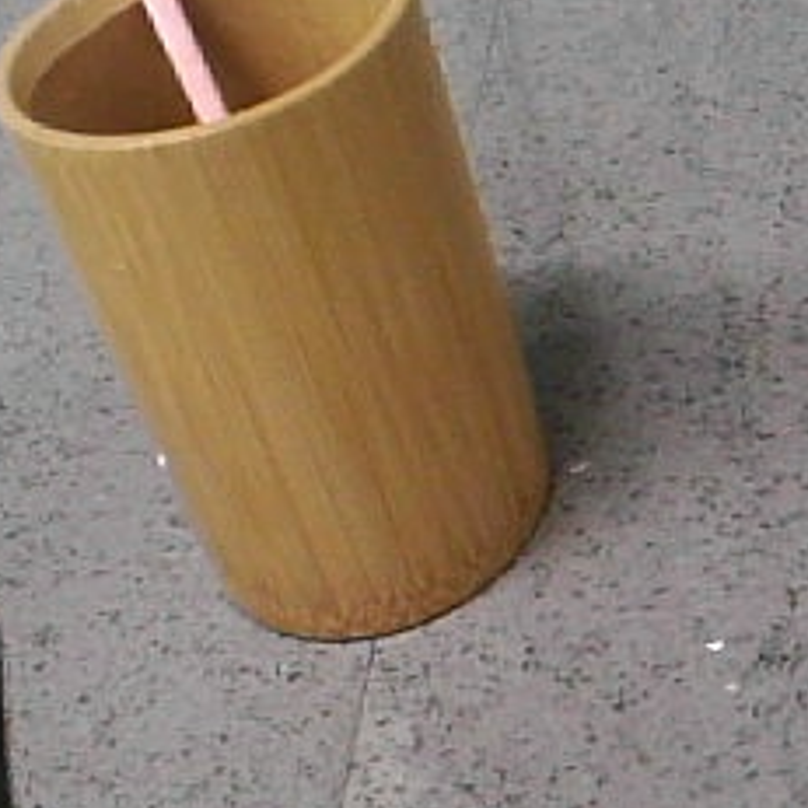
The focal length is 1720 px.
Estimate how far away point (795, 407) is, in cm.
39.2
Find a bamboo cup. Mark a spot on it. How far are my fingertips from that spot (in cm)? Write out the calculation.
Where the fingertips would meet: pixel (540, 702), depth ≈ 11.7 cm
Bamboo cup: pixel (285, 260), depth ≈ 30.8 cm
Forward = object depth - fingertip depth = 30.8 - 11.7 = 19.1 cm
Right of the fingertips ≈ -4.1 cm
Down from the fingertips ≈ -2.6 cm
Distance = sqrt(forward^2 + right^2 + down^2) = sqrt(19.1^2 + (-4.1)^2 + (-2.6)^2) = 19.7 cm
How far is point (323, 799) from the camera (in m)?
0.337
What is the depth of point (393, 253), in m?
0.318
